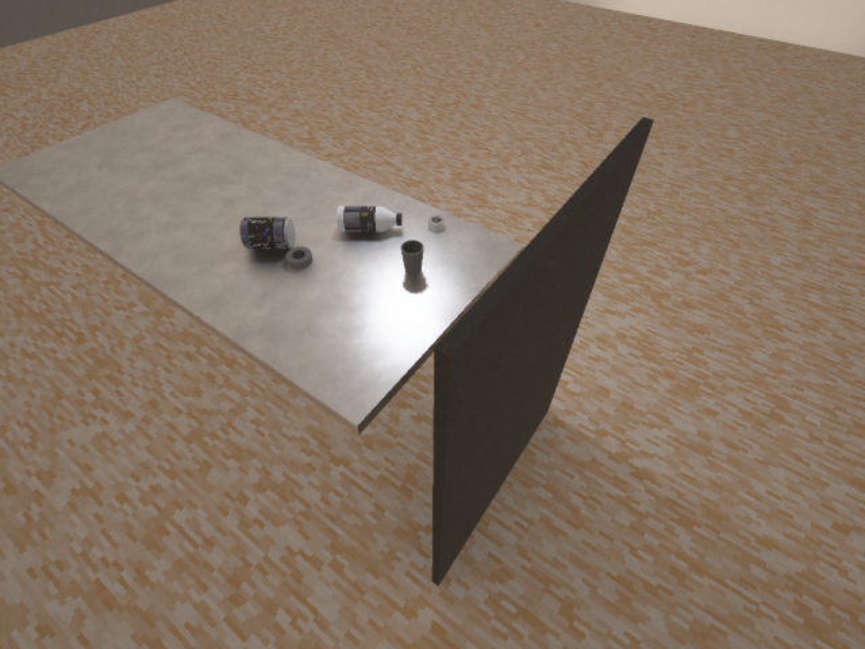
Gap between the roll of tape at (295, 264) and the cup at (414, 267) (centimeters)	21.8 cm
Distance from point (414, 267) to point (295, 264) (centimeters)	27.5 cm
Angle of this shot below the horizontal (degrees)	49°
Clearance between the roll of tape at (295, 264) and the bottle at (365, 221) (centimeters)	9.3 cm
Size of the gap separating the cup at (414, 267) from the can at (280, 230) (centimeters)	27.3 cm
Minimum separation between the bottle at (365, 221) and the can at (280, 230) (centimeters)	10.6 cm
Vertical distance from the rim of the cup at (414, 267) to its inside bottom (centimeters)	6.5 cm
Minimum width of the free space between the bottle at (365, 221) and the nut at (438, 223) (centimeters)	6.5 cm
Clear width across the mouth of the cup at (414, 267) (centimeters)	4.5 cm
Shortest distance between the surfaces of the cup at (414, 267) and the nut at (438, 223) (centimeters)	13.0 cm
